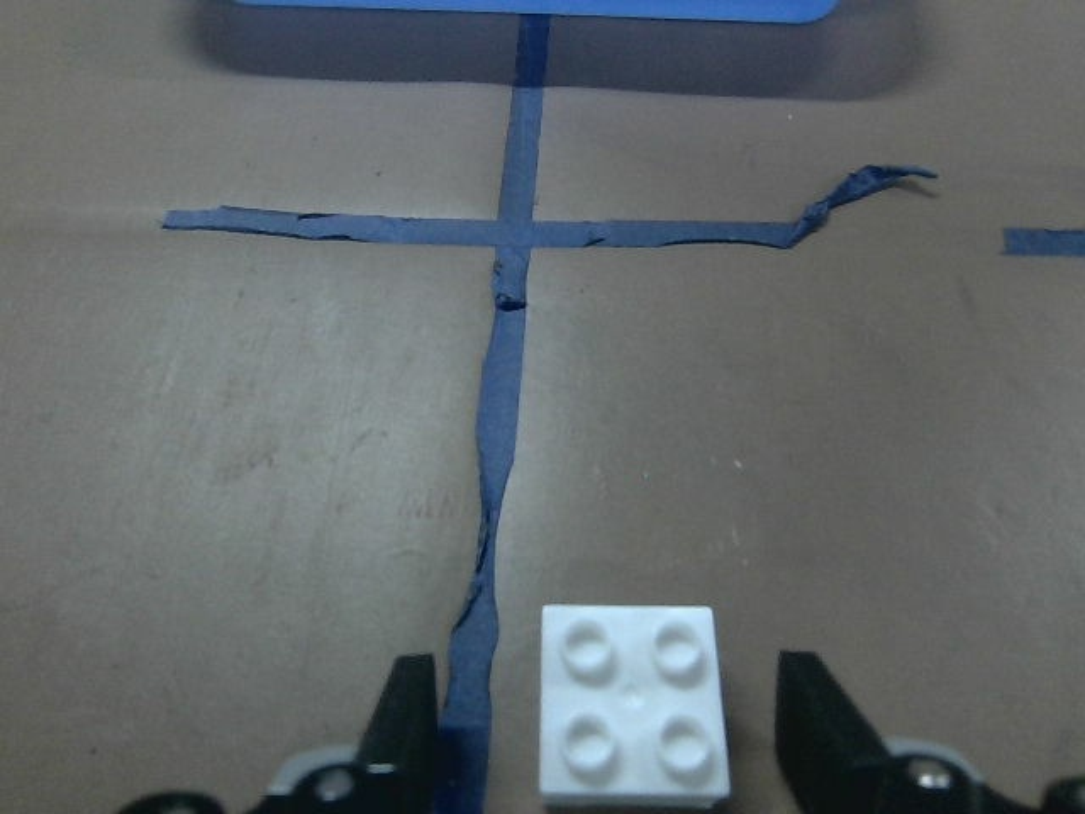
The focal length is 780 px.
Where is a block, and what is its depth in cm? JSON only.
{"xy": [631, 730], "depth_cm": 13.3}
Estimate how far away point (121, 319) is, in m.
0.211
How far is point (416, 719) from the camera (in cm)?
13.2
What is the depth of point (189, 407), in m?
0.195
